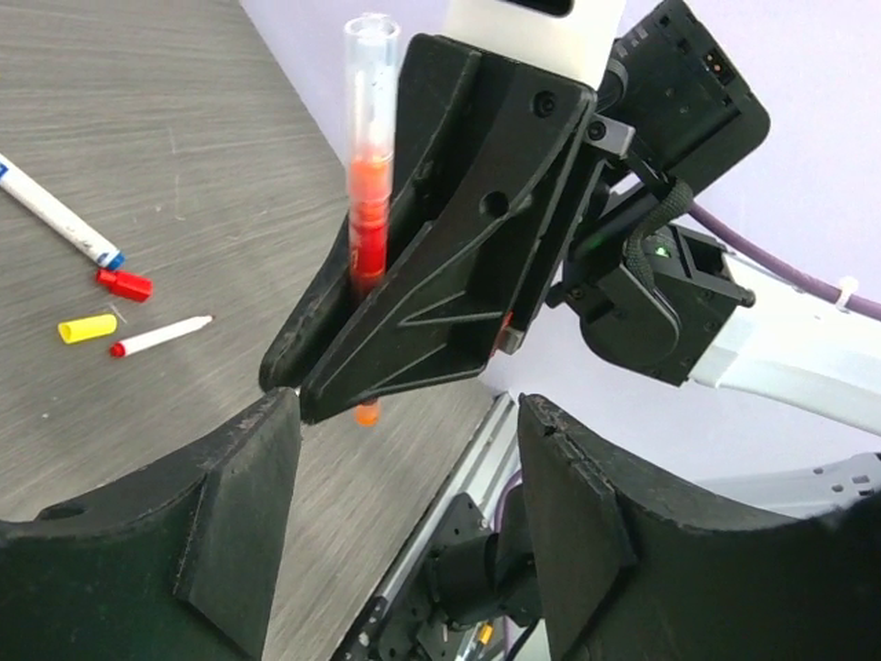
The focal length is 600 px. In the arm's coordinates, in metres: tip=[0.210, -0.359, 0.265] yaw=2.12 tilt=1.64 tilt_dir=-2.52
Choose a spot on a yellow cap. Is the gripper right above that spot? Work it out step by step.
Yellow cap: at (94, 327)
Where the gripper would land: (6, 637)
Error right in the image ≈ -0.033 m, ignoring height (the point only appears right of the landing spot because of the viewpoint)
Error up in the image ≈ 0.164 m
Image right, in the arm's axes = (cos(yaw), sin(yaw)) = (cos(2.12), sin(2.12)) = (-0.522, 0.853)
Image up, in the arm's axes = (-sin(yaw), cos(yaw)) = (-0.853, -0.522)
Move = error right × image right + error up × image up = -0.033 × (-0.522, 0.853) + 0.164 × (-0.853, -0.522) = (-0.123, -0.114) m
New position = tip + move = (0.210, -0.359) + (-0.123, -0.114) = (0.087, -0.473) m
Distance to move = √((-0.123)² + (-0.114)²) = 0.168 m
Lined up (within 0.02 m)? 0.168 ≥ 0.02, so no
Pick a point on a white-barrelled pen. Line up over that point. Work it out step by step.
White-barrelled pen: at (160, 336)
Where the gripper would land: (6, 637)
Error right in the image ≈ 0.005 m
Error up in the image ≈ 0.184 m
Image right, in the arm's axes = (cos(yaw), sin(yaw)) = (cos(2.12), sin(2.12)) = (-0.522, 0.853)
Image up, in the arm's axes = (-sin(yaw), cos(yaw)) = (-0.853, -0.522)
Move = error right × image right + error up × image up = 0.005 × (-0.522, 0.853) + 0.184 × (-0.853, -0.522) = (-0.160, -0.092) m
New position = tip + move = (0.210, -0.359) + (-0.160, -0.092) = (0.050, -0.451) m
Distance to move = √((-0.160)² + (-0.092)²) = 0.185 m
Lined up already (within 0.02 m)? 0.185 ≥ 0.02, so no
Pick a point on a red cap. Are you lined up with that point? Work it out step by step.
Red cap: at (127, 285)
Where the gripper would land: (6, 637)
Error right in the image ≈ -0.029 m, ignoring height (the point only appears right of the landing spot because of the viewpoint)
Error up in the image ≈ 0.202 m
Image right, in the arm's axes = (cos(yaw), sin(yaw)) = (cos(2.12), sin(2.12)) = (-0.522, 0.853)
Image up, in the arm's axes = (-sin(yaw), cos(yaw)) = (-0.853, -0.522)
Move = error right × image right + error up × image up = -0.029 × (-0.522, 0.853) + 0.202 × (-0.853, -0.522) = (-0.157, -0.130) m
New position = tip + move = (0.210, -0.359) + (-0.157, -0.130) = (0.053, -0.489) m
Distance to move = √((-0.157)² + (-0.130)²) = 0.204 m
Lined up (within 0.02 m)? 0.204 ≥ 0.02, so no
